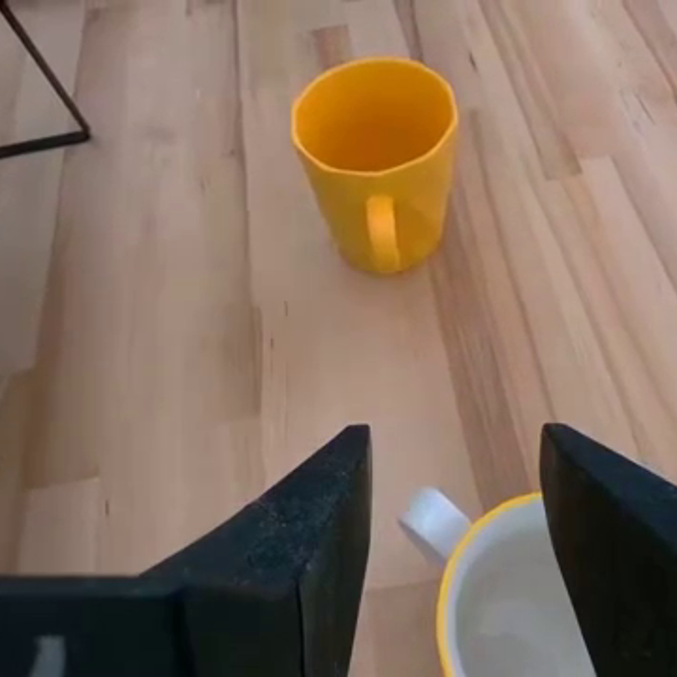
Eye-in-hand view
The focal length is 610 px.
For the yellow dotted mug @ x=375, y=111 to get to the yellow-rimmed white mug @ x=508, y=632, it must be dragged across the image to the right.
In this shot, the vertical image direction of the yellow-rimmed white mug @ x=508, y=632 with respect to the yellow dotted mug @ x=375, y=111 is down.
